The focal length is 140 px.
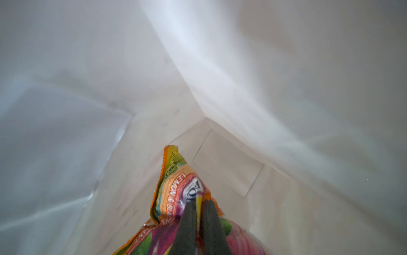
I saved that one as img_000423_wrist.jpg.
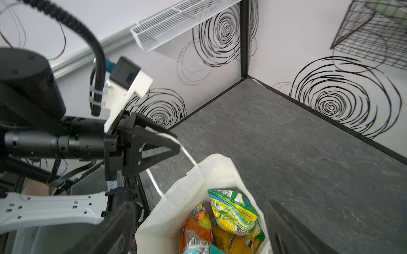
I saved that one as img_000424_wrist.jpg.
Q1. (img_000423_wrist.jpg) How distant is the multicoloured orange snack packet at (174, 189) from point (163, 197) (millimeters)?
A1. 12 mm

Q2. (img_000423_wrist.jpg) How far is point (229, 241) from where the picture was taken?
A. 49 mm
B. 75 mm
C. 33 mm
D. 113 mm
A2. B. 75 mm

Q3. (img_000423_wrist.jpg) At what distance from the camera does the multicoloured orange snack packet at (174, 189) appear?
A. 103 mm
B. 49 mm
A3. A. 103 mm

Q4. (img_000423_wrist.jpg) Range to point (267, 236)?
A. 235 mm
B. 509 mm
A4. A. 235 mm

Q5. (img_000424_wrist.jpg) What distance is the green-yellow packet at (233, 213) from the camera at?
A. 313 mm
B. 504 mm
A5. A. 313 mm

